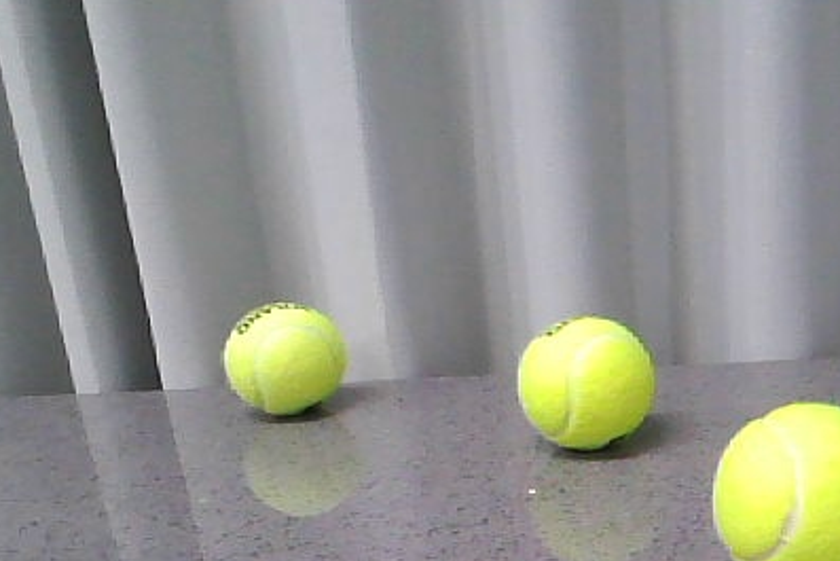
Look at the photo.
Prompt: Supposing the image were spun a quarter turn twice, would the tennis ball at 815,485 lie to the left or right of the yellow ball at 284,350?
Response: left

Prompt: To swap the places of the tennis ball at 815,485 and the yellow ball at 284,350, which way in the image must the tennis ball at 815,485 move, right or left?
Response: left

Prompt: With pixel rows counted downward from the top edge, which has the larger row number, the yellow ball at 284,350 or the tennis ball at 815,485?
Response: the tennis ball

